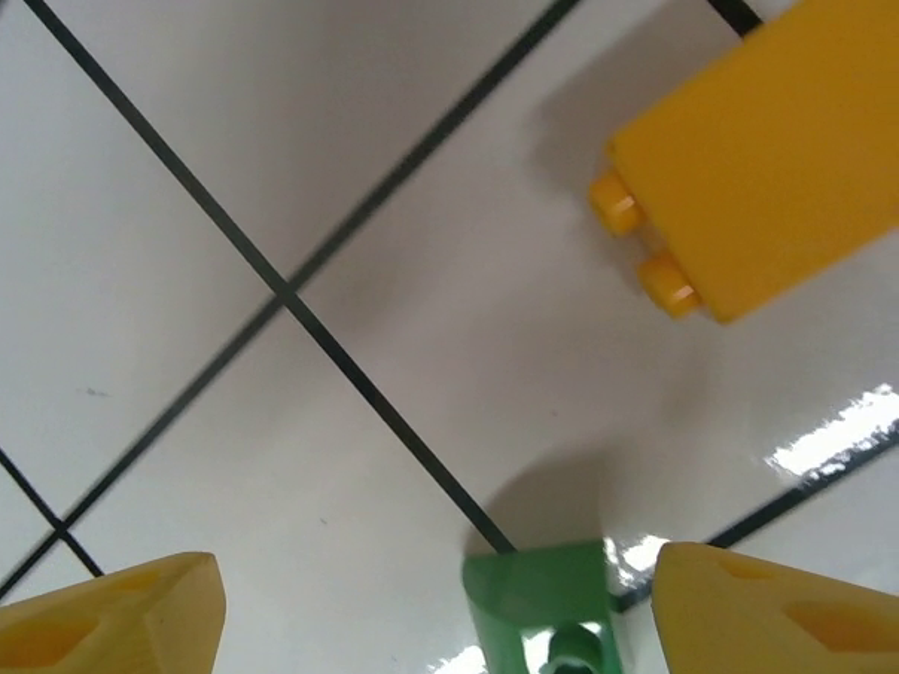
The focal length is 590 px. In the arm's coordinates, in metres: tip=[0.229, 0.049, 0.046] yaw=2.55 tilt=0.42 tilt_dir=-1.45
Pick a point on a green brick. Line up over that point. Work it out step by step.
Green brick: pixel (549, 637)
Spot straight below the gripper: (481, 494)
Error right in the image: about 0.017 m
Error up in the image: about -0.018 m
Image right, in the arm's axes = (cos(yaw), sin(yaw)) = (cos(2.55), sin(2.55)) = (-0.830, 0.558)
Image up, in the arm's axes = (-sin(yaw), cos(yaw)) = (-0.558, -0.830)
Move = error right * image right + error up * image up = 0.017 * (-0.830, 0.558) + (-0.018) * (-0.558, -0.830) = (-0.004, 0.024) m
Target = tip + move = (0.229, 0.049) + (-0.004, 0.024) = (0.225, 0.073) m
Distance to move = sqrt((-0.004)^2 + 0.024^2) = 0.024 m
Lined up before the move (within 0.02 m)? 0.024 >= 0.02, so no
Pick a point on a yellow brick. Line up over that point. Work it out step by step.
Yellow brick: pixel (758, 171)
Spot straight below the gripper: (481, 494)
Error right in the image: about 0.044 m
Error up in the image: about 0.061 m
Image right, in the arm's axes = (cos(yaw), sin(yaw)) = (cos(2.55), sin(2.55)) = (-0.830, 0.558)
Image up, in the arm's axes = (-sin(yaw), cos(yaw)) = (-0.558, -0.830)
Move = error right * image right + error up * image up = 0.044 * (-0.830, 0.558) + 0.061 * (-0.558, -0.830) = (-0.071, -0.026) m
Target = tip + move = (0.229, 0.049) + (-0.071, -0.026) = (0.158, 0.023) m
Distance to move = sqrt((-0.071)^2 + (-0.026)^2) = 0.076 m
Lined up before the move (within 0.02 m)? 0.076 >= 0.02, so no
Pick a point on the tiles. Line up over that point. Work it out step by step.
Tiles: pixel (170, 223)
Spot straight below the gripper: (481, 494)
Error right in the image: about -0.074 m
Error up in the image: about 0.061 m
Image right, in the arm's axes = (cos(yaw), sin(yaw)) = (cos(2.55), sin(2.55)) = (-0.830, 0.558)
Image up, in the arm's axes = (-sin(yaw), cos(yaw)) = (-0.558, -0.830)
Move = error right * image right + error up * image up = -0.074 * (-0.830, 0.558) + 0.061 * (-0.558, -0.830) = (0.027, -0.092) m
Target = tip + move = (0.229, 0.049) + (0.027, -0.092) = (0.256, -0.043) m
Distance to move = sqrt(0.027^2 + (-0.092)^2) = 0.096 m
Lined up before the move (within 0.02 m)? 0.096 >= 0.02, so no
